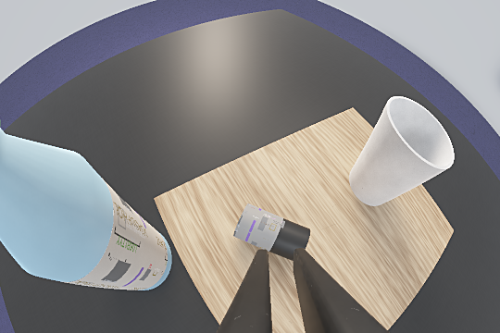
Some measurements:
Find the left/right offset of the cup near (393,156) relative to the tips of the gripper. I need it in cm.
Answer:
About 10.0 cm to the right, I think.
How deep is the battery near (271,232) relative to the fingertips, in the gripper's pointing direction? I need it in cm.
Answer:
Close to 5.2 cm.
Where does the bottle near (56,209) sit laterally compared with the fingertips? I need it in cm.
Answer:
8.4 cm to the left, approximately.
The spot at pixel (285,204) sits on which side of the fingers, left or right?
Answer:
I'm going with right.
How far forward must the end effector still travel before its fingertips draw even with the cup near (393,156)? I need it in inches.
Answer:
Approx. 1.8 in.
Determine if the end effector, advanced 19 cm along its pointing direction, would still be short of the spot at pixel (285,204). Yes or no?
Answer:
no
